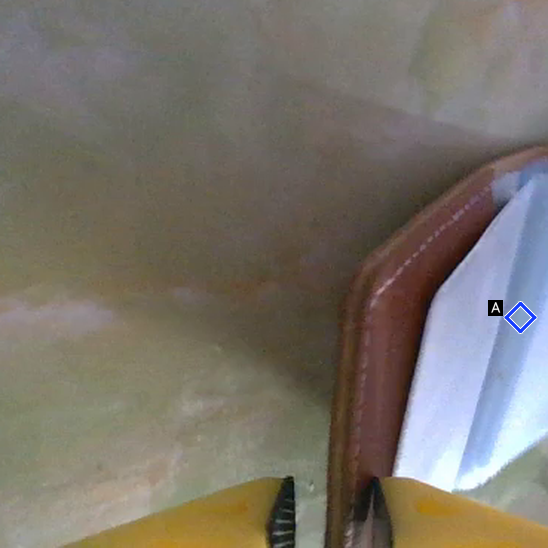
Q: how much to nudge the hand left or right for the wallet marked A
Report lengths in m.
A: right: 0.044
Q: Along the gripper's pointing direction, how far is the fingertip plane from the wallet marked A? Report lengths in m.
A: 0.048
